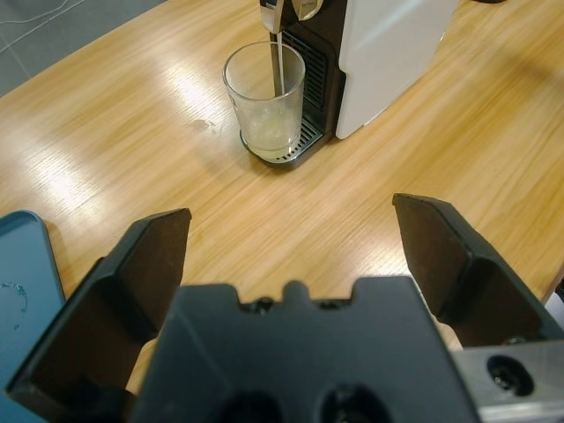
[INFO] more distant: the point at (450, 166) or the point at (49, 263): point at (450, 166)
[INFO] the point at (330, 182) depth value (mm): 311
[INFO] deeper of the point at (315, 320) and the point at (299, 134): point at (299, 134)
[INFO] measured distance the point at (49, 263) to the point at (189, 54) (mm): 342
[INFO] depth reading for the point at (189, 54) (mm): 397
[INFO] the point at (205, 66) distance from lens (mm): 386
